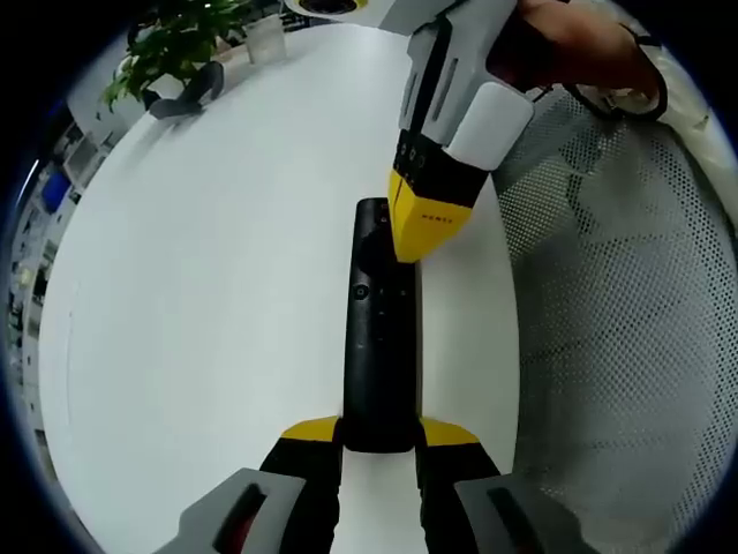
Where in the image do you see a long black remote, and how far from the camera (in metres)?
[381,358], 0.127 metres

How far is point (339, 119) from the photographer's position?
0.688ft

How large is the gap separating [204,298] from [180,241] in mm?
74

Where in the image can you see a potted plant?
(173, 40)

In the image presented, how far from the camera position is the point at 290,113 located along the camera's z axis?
0.718 feet

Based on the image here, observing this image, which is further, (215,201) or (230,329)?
(215,201)

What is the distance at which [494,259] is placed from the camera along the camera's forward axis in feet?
0.511

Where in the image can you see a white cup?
(268, 40)

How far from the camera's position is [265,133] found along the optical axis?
20.6 centimetres

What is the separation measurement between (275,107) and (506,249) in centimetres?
32.0

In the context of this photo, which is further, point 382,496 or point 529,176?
point 529,176

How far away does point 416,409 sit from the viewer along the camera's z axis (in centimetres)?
12.1

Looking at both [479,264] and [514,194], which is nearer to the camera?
[479,264]

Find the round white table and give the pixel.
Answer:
(208, 300)

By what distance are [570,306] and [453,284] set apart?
3.80 inches

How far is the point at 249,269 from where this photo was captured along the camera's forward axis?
154 mm

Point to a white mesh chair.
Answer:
[623, 300]

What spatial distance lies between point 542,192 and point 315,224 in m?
0.188

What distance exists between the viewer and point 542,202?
0.533 feet

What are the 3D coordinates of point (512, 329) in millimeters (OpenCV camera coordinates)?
(85, 22, 140)

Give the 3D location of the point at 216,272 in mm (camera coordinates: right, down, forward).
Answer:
(-124, -17, 153)

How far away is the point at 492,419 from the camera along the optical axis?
12.4 cm
